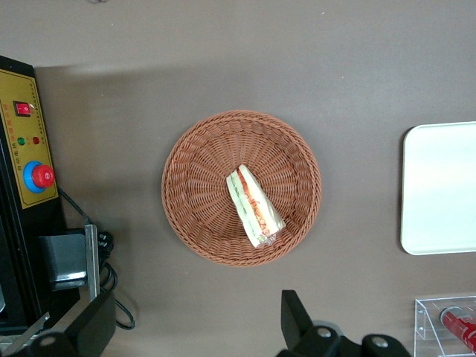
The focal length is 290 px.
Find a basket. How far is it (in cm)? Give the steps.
Pixel: (193, 163)
Edge pixels: (161, 188), (321, 188)
Apparent size = 321 − 161 = 160 px
True size ≈ 29.3 cm
Distance = focal length × true size / apparent size = 290 × 29.3 / 160 = 53.1 cm
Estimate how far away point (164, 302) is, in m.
0.63
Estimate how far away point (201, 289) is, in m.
0.62
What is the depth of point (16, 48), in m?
0.55
